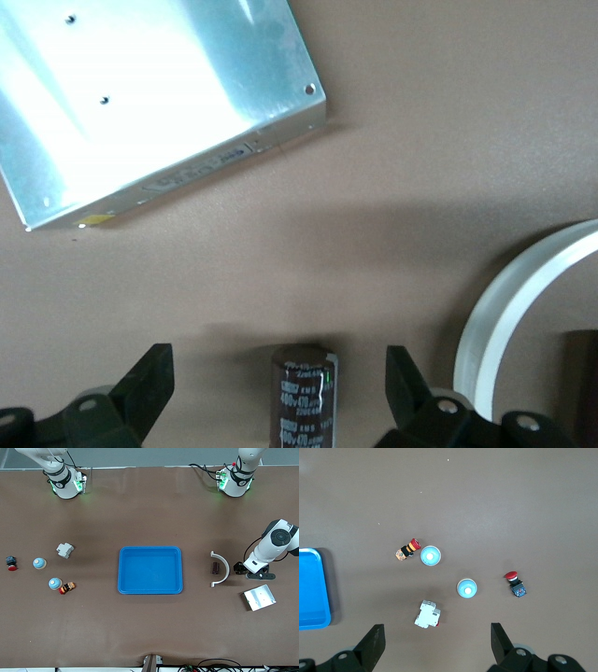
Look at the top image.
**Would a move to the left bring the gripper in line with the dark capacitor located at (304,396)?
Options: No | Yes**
No

